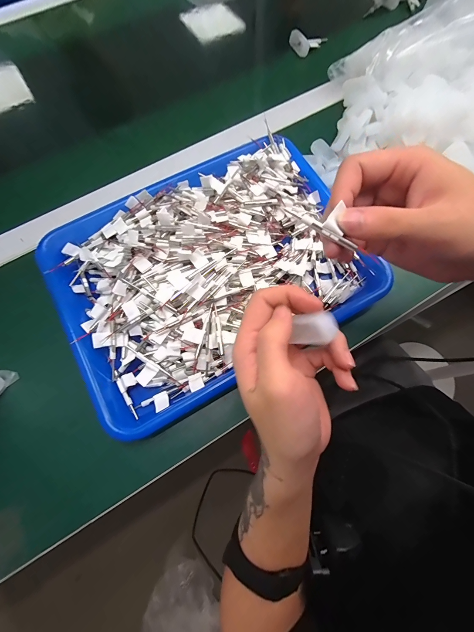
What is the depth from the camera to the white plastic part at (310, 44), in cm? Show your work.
Edge pixels: (291, 30), (326, 41)
True size across the line of sight ≈ 5.8 cm
Size in the image = √((326 − 291)² + (41 − 30)²) = 37 px
Focal length ≈ 280 px
Depth = focal length × true size / size in the image = 280 × 5.8 / 37 = 43.9 cm
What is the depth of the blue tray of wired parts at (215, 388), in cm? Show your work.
Edge pixels: (97, 413), (390, 266)
True size across the line of sight ≈ 36.1 cm
Size in the image = √((390 − 97)² + (413 − 266)²) = 328 px
Depth = focal length × true size / size in the image = 280 × 36.1 / 328 = 30.8 cm
